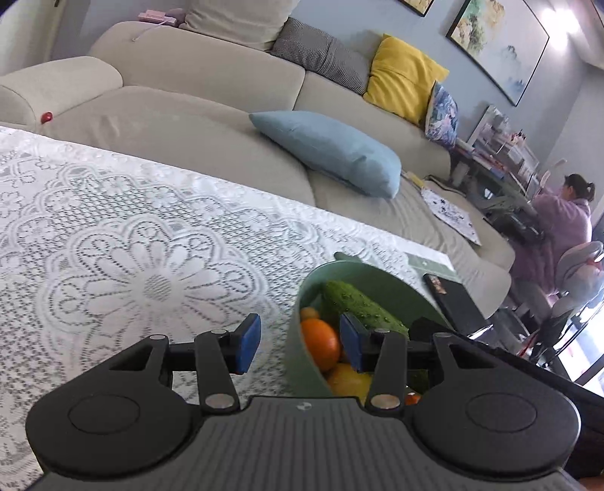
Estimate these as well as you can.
the point at (504, 57) depth from viewpoint = 113.5 cm
the point at (512, 238) depth from viewpoint = 139.4 cm
the point at (318, 303) depth from viewpoint = 27.0 cm
the point at (76, 131) depth from viewpoint = 41.1 cm
the point at (369, 313) depth from viewpoint = 24.1 cm
the point at (238, 53) depth from viewpoint = 94.2 cm
true distance the point at (369, 313) to the point at (387, 372) = 17.2 cm
spatial distance the point at (504, 57) to the point at (238, 53) = 165.2 cm
